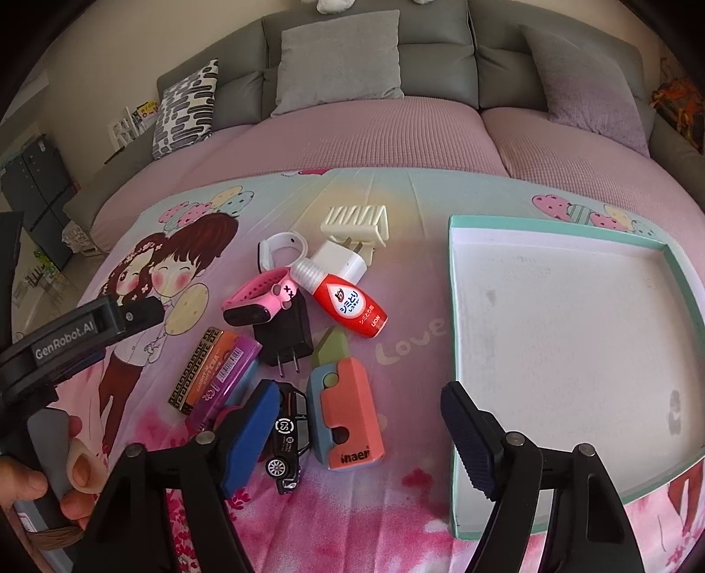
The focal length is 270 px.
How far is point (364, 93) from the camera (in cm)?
56.9
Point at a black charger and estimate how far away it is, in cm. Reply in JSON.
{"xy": [284, 328], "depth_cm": 18.7}
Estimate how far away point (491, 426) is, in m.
0.08
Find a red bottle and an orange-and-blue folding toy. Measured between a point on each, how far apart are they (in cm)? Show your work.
Red bottle: pixel (348, 304), depth ≈ 18.2 cm
Orange-and-blue folding toy: pixel (343, 419), depth ≈ 15.0 cm
Gap in the image plane ≈ 6.8 cm
Depth gap = 18.2 − 15.0 = 3.2 cm
Total distance = √(gap in the image plane² + depth gap²) = √(6.8² + 3.2²) = 7.5 cm
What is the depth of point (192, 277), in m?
0.27
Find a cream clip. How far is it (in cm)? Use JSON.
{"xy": [356, 222], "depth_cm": 20.6}
